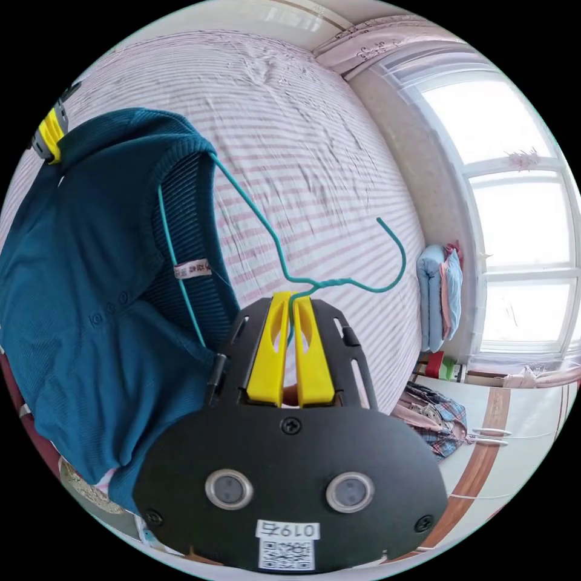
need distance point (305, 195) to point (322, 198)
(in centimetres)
5.5

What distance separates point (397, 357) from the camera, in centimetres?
58.9

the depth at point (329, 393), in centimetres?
5.9

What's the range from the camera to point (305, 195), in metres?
0.345

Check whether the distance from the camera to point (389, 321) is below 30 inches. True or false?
True

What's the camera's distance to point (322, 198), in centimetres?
37.3

